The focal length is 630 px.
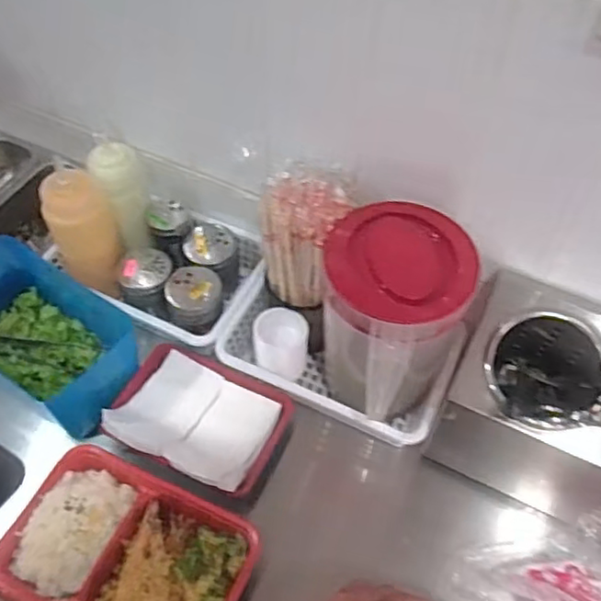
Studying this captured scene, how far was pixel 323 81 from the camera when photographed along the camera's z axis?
57.9 centimetres

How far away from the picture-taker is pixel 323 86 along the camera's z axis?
583 mm

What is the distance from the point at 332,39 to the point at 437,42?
3.72 inches

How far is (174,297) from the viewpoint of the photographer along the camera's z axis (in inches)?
28.34

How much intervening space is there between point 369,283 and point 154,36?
0.353 meters

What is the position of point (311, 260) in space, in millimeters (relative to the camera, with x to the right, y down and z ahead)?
(10, -39, 624)

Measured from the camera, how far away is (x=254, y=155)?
690mm

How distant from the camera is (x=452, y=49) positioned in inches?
19.48

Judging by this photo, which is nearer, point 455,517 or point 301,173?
point 301,173

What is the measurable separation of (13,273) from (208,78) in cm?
32.2

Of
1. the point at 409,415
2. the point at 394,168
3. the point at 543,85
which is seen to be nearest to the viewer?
the point at 543,85

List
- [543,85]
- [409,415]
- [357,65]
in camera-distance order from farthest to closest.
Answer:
[409,415], [357,65], [543,85]

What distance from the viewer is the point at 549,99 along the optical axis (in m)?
0.492

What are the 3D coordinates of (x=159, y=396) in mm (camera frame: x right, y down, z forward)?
(-155, 106, 695)

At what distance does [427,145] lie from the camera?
0.570 m

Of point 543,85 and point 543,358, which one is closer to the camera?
point 543,85

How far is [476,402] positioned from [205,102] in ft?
1.373

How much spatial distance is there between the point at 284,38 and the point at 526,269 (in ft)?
1.022

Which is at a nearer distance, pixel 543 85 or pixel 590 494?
pixel 543 85

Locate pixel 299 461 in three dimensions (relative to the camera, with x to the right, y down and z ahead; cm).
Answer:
(-0.2, 22.1, 86.2)

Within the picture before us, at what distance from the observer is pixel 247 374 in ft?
2.282

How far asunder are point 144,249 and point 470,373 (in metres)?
0.426

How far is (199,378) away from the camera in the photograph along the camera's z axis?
0.710m
